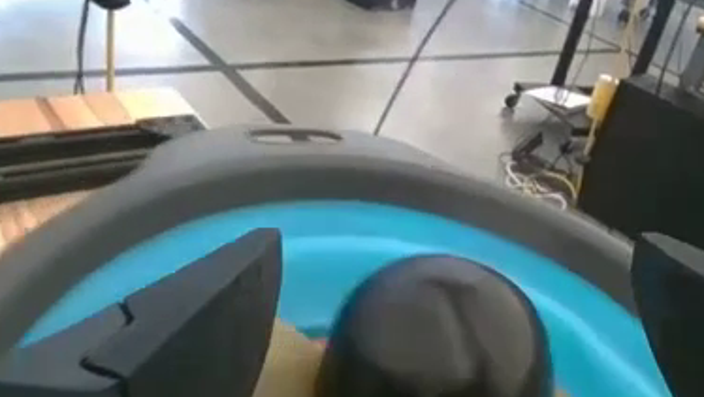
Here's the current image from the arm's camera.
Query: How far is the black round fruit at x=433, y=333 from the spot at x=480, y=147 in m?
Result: 2.67 m
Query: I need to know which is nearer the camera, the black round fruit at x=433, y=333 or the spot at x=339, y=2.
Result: The black round fruit at x=433, y=333
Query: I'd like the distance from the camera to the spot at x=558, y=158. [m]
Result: 2.74 m
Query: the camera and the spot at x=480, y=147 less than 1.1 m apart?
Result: No
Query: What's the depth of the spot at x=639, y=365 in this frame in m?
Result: 0.18 m
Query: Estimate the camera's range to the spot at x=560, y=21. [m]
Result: 4.84 m
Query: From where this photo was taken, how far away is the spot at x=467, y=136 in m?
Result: 2.82 m
